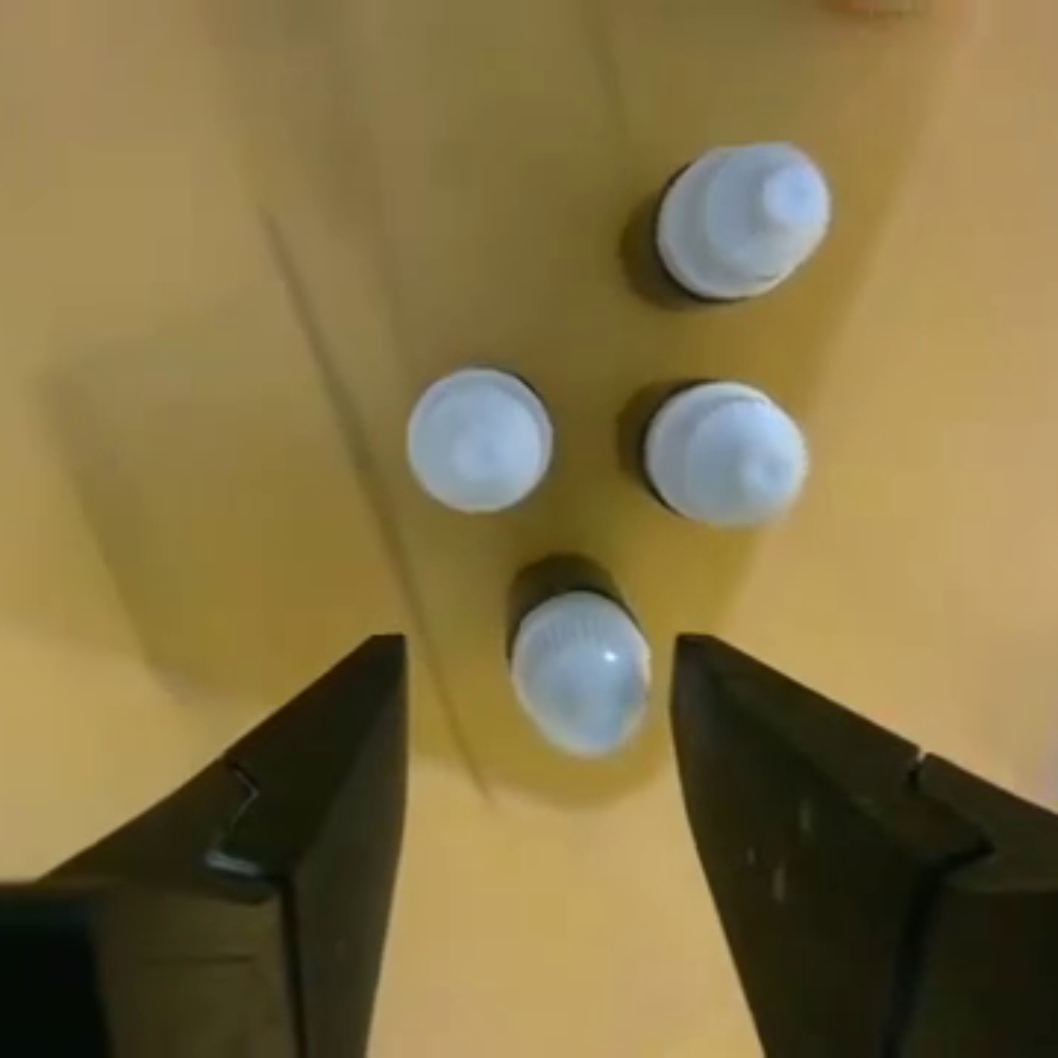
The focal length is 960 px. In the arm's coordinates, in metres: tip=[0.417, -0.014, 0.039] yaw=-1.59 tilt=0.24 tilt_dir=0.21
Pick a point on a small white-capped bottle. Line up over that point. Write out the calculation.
Small white-capped bottle: at (477, 421)
Going straight down, the gripper lands at: (548, 604)
Error right in the image: about -0.010 m
Error up in the image: about 0.030 m
Image right, in the arm's axes = (cos(yaw), sin(yaw)) = (cos(-1.59), sin(-1.59)) = (-0.019, -1.000)
Image up, in the arm's axes = (-sin(yaw), cos(yaw)) = (1.000, -0.019)
Move = error right * image right + error up * image up = -0.010 * (-0.019, -1.000) + 0.030 * (1.000, -0.019) = (0.030, 0.009) m
Goal = tip + move = (0.417, -0.014) + (0.030, 0.009) = (0.447, -0.005) m
Distance to move = sqrt(0.030^2 + 0.009^2) = 0.031 m
Lined up before the move (within 0.02 m)? 0.031 >= 0.02, so no
